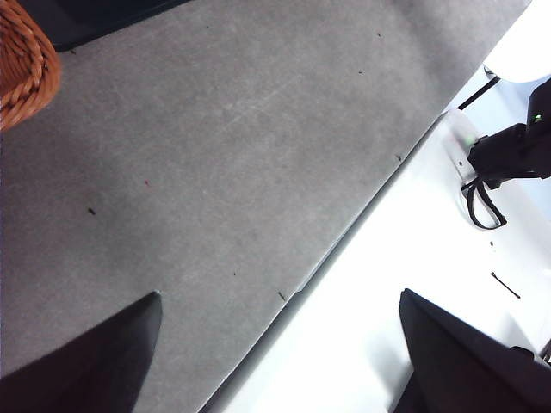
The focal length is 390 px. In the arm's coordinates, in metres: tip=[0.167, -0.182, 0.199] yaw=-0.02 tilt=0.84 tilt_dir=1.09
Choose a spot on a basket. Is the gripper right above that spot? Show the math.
Basket: pixel (21, 64)
Spot straight below the gripper: (169, 333)
Gap right in the image ≈ -0.109 m
Gap up in the image ≈ 0.139 m
Image right, in the arm's axes = (cos(yaw), sin(yaw)) = (cos(-0.02), sin(-0.02)) = (1.000, -0.020)
Image up, in the arm's axes = (-sin(yaw), cos(yaw)) = (0.020, 1.000)
Move = gap right · image right + gap up · image up = -0.109 · (1.000, -0.020) + 0.139 · (0.020, 1.000) = (-0.106, 0.141) m
Target = tip + move = (0.167, -0.182) + (-0.106, 0.141) = (0.061, -0.041) m
Distance to move = √((-0.106)² + 0.141²) = 0.176 m
Lined up (within 0.02 m)? 0.176 ≥ 0.02, so no
